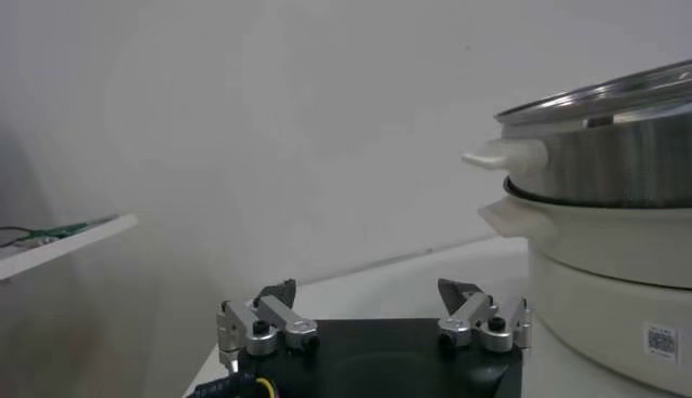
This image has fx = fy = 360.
The spot at x=381, y=243 and the spot at x=344, y=335: distance in cm? Tell me briefly.
Close to 48.0 cm.

camera-to-spot at x=342, y=241 minus camera-to-spot at x=513, y=168 in cm? Answer in a sentence.
My estimate is 36.0 cm.

the spot at x=418, y=229 vs the spot at x=344, y=335, which is further away
Answer in a sentence.
That would be the spot at x=418, y=229.

Is the spot at x=625, y=349 further away from the camera than the spot at x=204, y=317? (Y/N)
N

